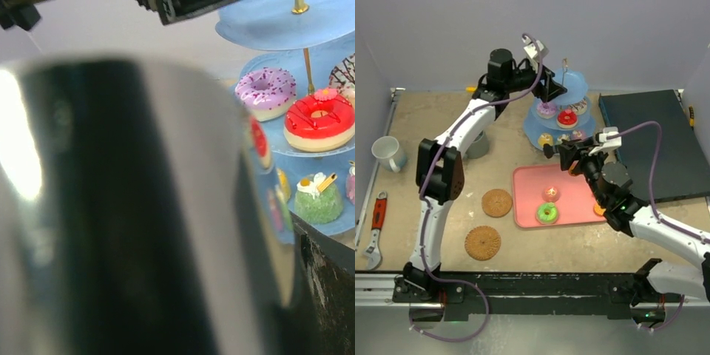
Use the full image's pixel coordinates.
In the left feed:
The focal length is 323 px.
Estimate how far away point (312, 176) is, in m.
0.371
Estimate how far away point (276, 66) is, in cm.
39.3
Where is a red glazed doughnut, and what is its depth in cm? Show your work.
Pixel: (320, 118)
Edge pixels: (284, 135), (354, 109)
Span in pixels = √((354 - 284)² + (135 - 109)²) = 75 px
True span ≈ 6.7 cm
Distance = focal length × true span / span in pixels = 323 × 6.7 / 75 = 28.9 cm
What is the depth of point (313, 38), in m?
0.246
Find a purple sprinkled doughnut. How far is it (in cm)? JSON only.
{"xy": [265, 84], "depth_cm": 34.9}
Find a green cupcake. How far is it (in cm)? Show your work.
Pixel: (319, 198)
Edge pixels: (314, 174), (320, 223)
Span in pixels = √((320 - 314)² + (223 - 174)²) = 49 px
True span ≈ 5.6 cm
Distance = focal length × true span / span in pixels = 323 × 5.6 / 49 = 36.9 cm
